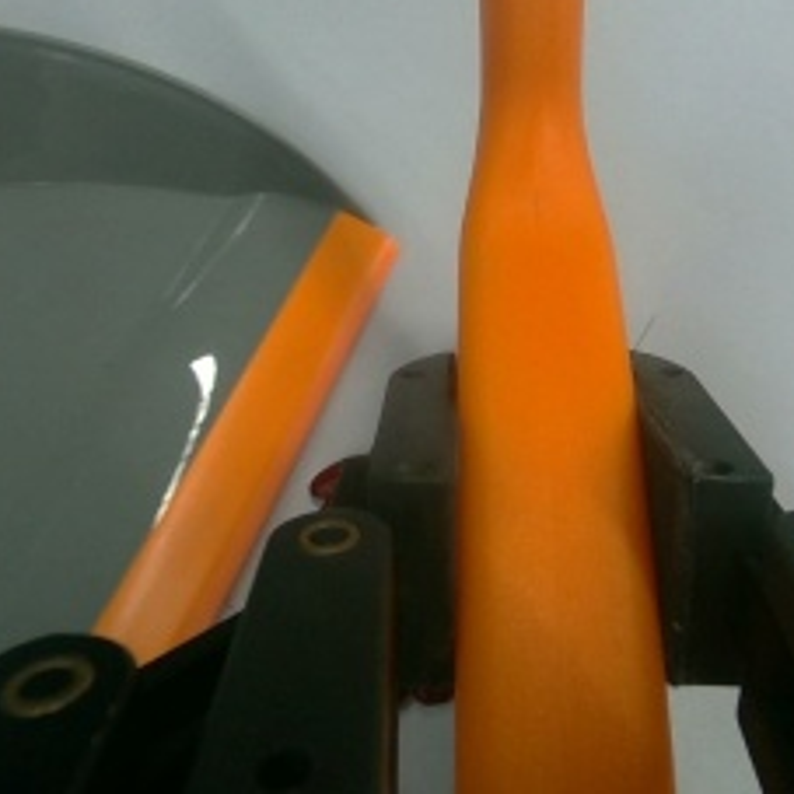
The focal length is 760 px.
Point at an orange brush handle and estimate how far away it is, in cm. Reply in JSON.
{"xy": [564, 718], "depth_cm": 7.4}
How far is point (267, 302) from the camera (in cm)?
17.5
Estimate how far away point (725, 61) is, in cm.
22.4
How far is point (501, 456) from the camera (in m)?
0.09
